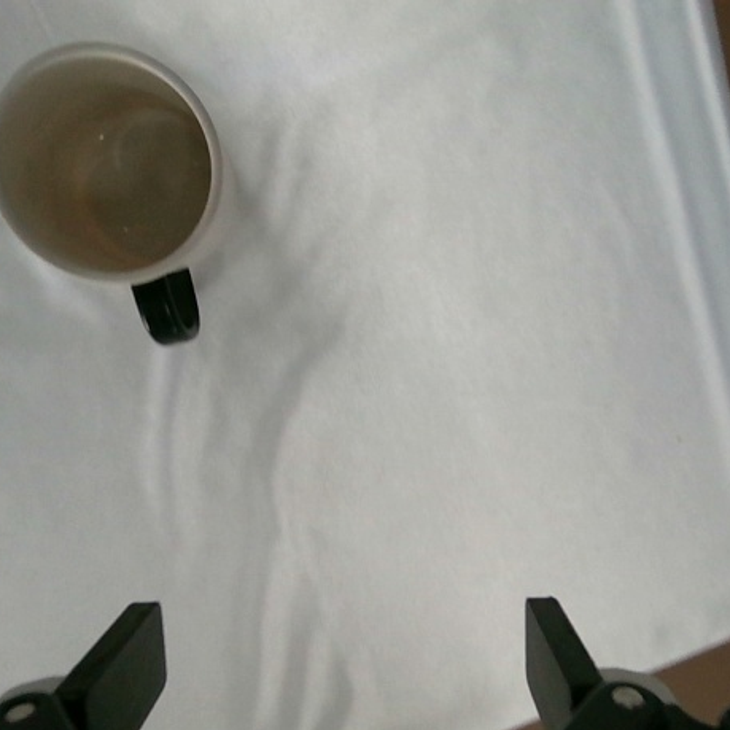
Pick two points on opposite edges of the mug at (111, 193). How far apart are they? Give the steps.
Real span: about 10.5 cm
Edge pixels: (59, 267), (188, 87)
Span in the image = sqrt((188 - 59)^2 + (267 - 87)^2) = 221 px
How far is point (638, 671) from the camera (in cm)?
39.6
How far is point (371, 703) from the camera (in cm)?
40.4
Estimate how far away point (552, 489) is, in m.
0.393
